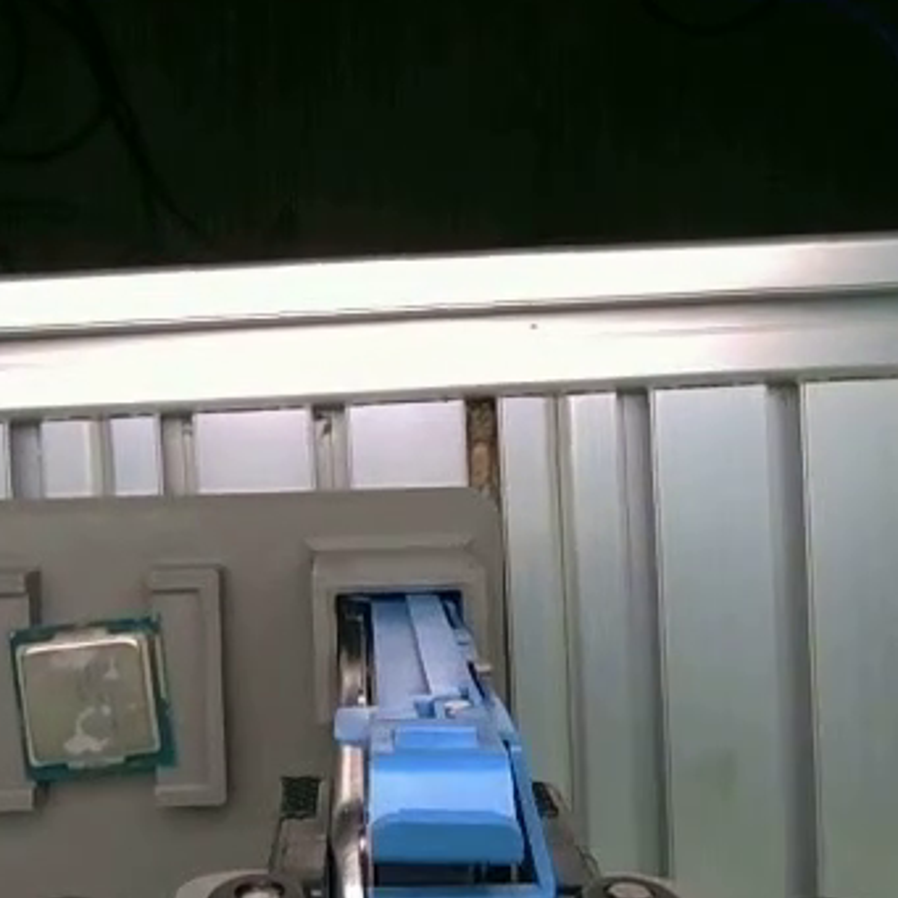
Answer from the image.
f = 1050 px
### Before I pick it up, is the processor chip at column 90, row 680 wider than 2 centimetres? Yes or no?
Yes.

### For this image, determine the depth of the processor chip at column 90, row 680.
25.4 centimetres.

